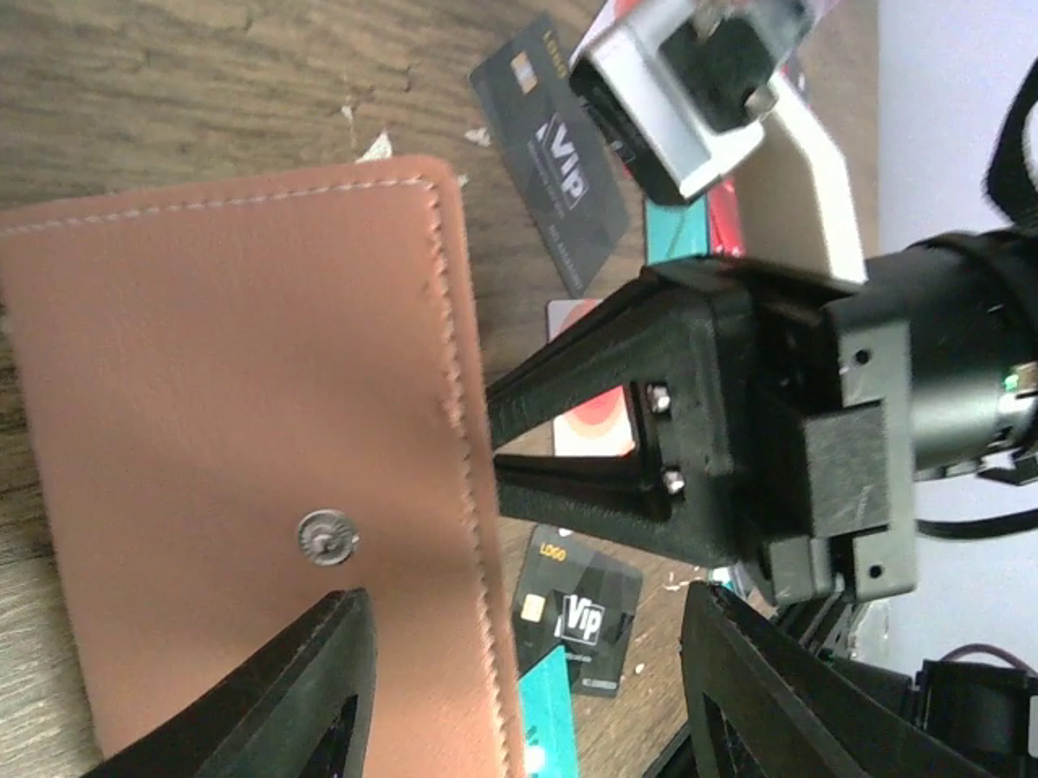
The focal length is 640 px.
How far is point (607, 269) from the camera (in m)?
0.252
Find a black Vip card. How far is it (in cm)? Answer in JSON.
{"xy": [549, 141], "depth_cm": 22.0}
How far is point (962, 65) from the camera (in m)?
0.609
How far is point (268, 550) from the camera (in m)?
0.104
